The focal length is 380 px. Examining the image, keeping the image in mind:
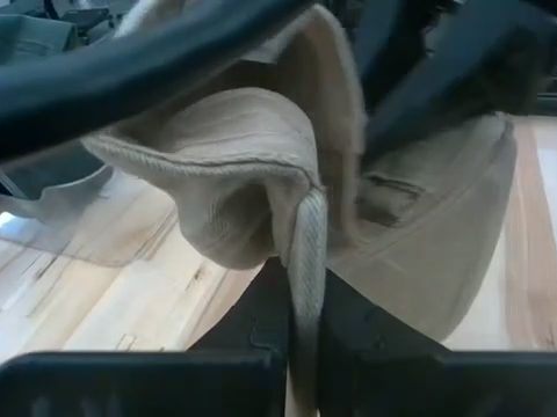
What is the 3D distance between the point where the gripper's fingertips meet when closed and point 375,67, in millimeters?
91

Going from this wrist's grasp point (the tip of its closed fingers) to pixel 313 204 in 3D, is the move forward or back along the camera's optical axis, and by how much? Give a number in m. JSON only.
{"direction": "back", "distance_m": 0.026}

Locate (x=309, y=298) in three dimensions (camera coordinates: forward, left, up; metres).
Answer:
(0.082, -0.007, -0.019)

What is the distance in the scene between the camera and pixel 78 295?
0.331 metres

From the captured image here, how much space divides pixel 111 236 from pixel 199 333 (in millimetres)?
160

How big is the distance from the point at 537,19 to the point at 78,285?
0.370 meters

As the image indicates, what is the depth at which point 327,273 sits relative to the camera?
97 mm

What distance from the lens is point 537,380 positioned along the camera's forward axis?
37 millimetres

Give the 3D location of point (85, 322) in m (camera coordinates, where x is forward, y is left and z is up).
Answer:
(0.308, 0.164, -0.097)

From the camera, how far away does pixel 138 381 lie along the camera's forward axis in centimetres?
3.5

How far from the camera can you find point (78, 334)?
30.1 cm

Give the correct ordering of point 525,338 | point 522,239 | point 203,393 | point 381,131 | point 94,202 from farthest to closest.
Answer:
point 94,202 > point 522,239 > point 525,338 > point 381,131 > point 203,393

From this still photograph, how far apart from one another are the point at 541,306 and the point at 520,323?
0.024 m

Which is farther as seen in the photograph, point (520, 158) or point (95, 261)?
point (520, 158)

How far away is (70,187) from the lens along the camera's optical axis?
28.8 centimetres

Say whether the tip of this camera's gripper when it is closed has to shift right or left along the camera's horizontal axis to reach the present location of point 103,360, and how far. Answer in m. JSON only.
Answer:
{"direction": "left", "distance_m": 0.021}

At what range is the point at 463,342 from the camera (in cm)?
26.5

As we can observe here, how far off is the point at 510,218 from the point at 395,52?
26.7 centimetres

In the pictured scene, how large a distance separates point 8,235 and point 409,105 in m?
0.439

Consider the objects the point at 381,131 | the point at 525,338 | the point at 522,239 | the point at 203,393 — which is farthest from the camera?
the point at 522,239

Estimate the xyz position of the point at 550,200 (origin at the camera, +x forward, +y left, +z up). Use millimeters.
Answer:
(358, -252, 7)

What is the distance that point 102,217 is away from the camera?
410mm

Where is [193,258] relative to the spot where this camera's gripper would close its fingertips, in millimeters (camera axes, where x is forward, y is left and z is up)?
(241, 86, -27)

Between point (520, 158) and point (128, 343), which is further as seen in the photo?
point (520, 158)

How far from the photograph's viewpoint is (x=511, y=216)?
13.76 inches

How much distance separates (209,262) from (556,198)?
1.078 ft

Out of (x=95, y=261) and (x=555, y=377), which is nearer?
(x=555, y=377)
